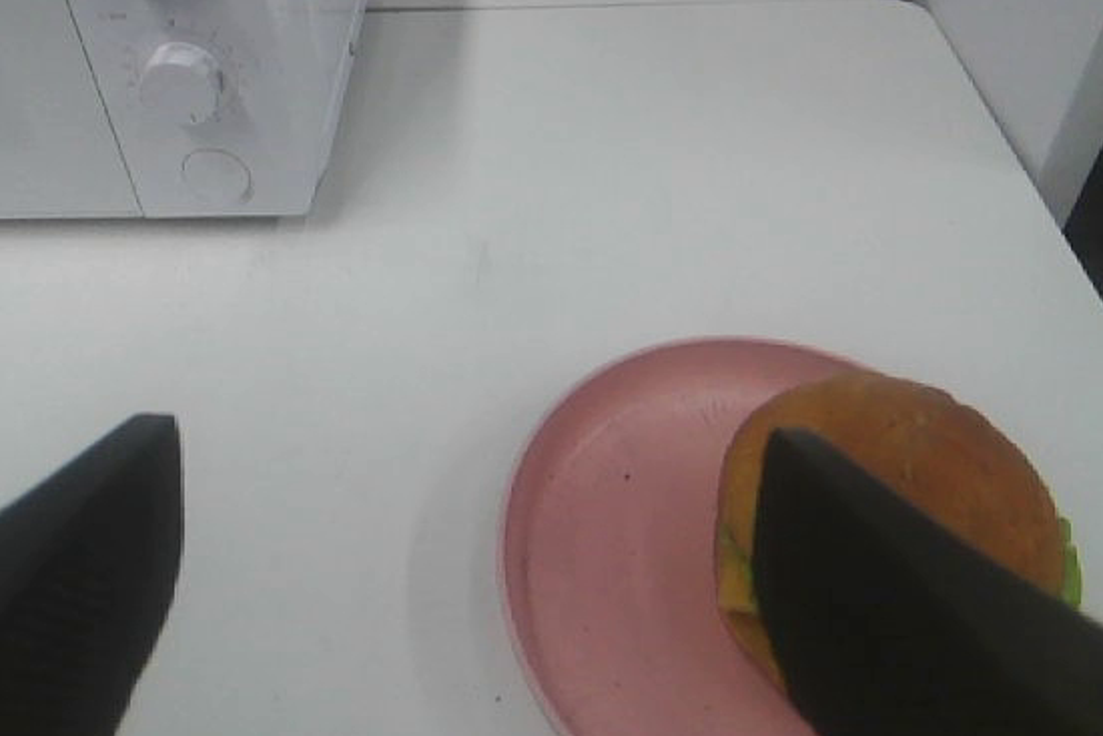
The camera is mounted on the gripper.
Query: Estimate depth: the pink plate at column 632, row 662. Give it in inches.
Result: 14.6 in.
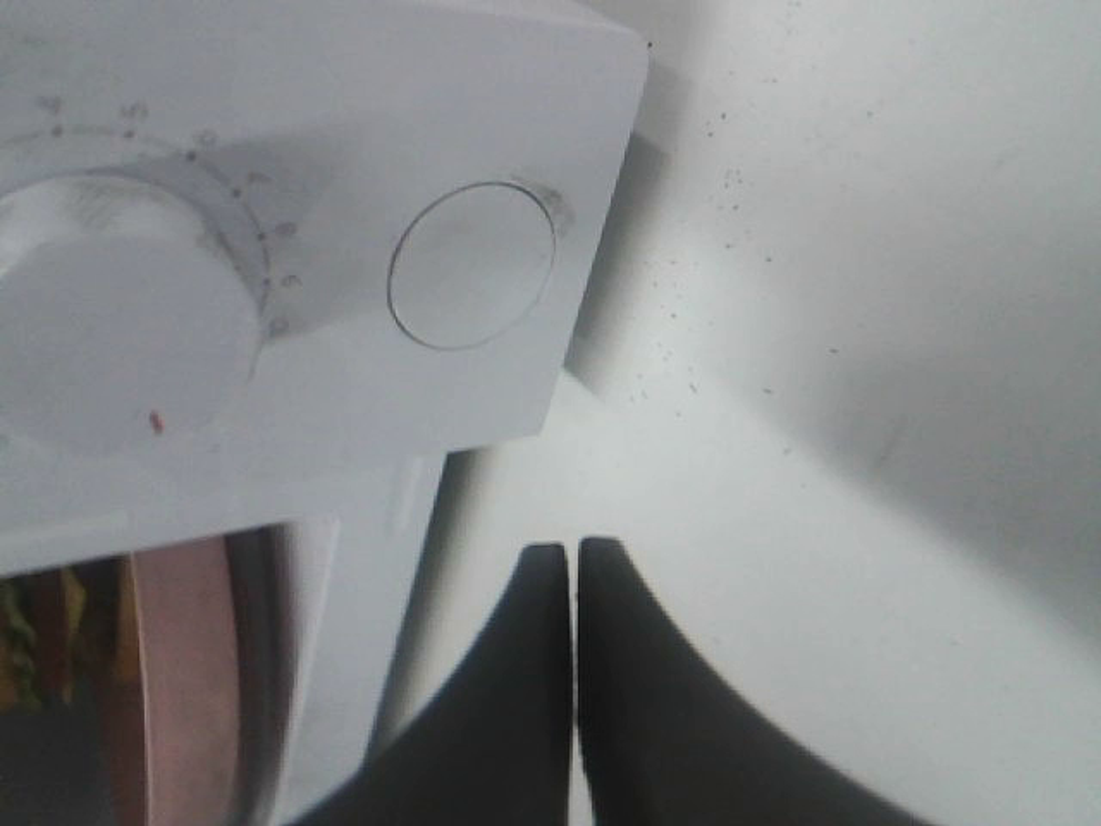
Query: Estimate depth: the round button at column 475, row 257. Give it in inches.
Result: 6.3 in.
